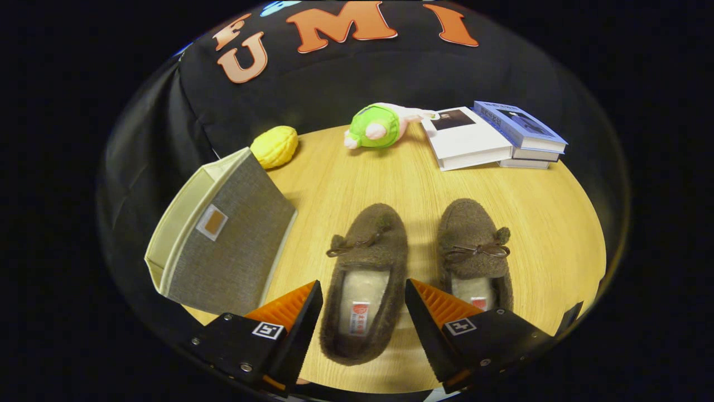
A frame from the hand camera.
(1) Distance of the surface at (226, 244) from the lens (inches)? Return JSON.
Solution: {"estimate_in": 7.4}
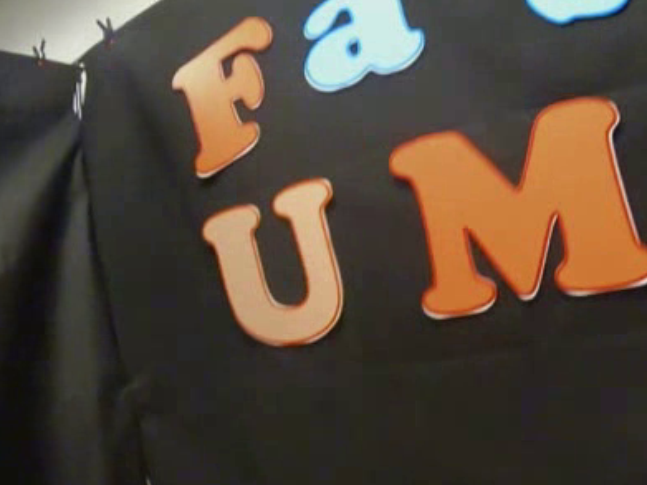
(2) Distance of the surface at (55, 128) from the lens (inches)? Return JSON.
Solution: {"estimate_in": 53.3}
